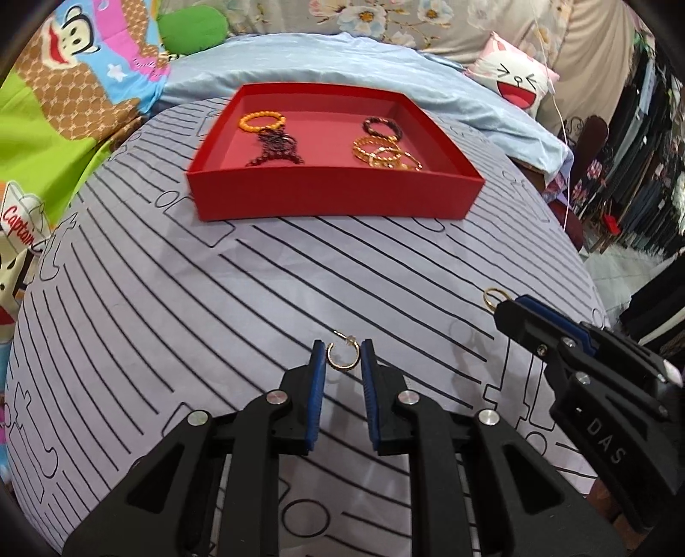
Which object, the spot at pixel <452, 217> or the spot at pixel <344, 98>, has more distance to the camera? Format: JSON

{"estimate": "spot at pixel <344, 98>"}

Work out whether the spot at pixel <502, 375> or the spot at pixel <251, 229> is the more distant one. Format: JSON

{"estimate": "spot at pixel <251, 229>"}

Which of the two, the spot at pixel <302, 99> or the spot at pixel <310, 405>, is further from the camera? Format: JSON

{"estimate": "spot at pixel <302, 99>"}

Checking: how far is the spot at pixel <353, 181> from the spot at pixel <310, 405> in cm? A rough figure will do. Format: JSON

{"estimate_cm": 16}

